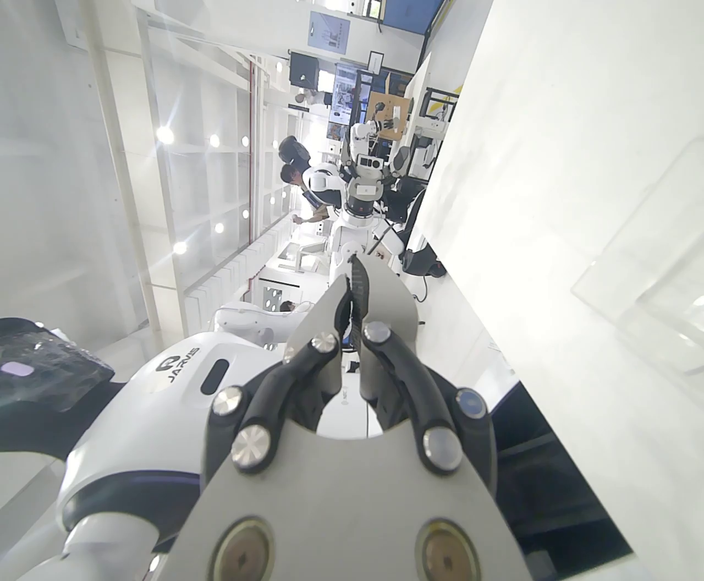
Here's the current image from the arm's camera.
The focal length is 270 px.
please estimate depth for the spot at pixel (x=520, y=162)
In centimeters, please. 31.8
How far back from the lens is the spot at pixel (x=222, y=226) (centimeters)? 479.3
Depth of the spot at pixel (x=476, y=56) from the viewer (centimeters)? 53.2
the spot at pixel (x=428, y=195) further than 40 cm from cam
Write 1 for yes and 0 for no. 1
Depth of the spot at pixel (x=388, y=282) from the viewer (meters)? 0.108
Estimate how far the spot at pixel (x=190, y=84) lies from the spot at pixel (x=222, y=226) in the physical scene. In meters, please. 2.203
